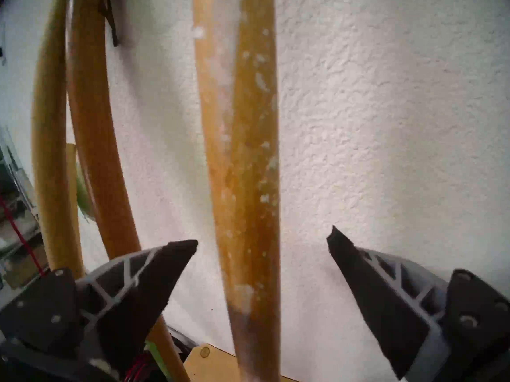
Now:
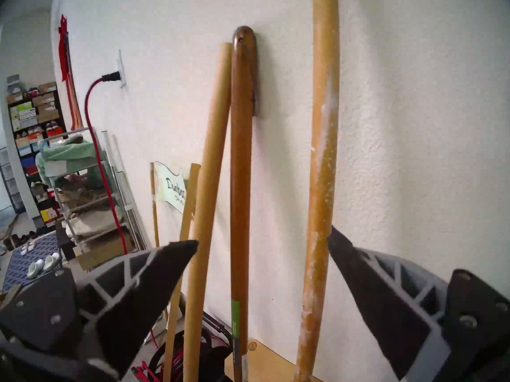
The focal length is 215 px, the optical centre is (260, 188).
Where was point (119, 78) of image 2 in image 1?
[1, 53]
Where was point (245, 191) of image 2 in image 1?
[103, 173]
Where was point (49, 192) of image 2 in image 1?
out of view
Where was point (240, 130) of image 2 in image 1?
[79, 61]
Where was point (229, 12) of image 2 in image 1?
out of view
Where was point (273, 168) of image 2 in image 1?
[161, 126]
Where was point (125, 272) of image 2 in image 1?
on the gripper
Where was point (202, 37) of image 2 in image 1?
out of view
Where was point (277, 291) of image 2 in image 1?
[213, 299]
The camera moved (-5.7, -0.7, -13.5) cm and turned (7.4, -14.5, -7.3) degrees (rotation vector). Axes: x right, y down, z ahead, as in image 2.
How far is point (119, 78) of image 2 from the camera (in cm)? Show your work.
Match in image 1: (1, 53)
Lens distortion: too large to triangulate
Depth ≈ 65.2 cm
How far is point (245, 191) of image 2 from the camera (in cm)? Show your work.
Match in image 1: (103, 173)
Lens distortion: too large to triangulate
Depth ≈ 32.0 cm
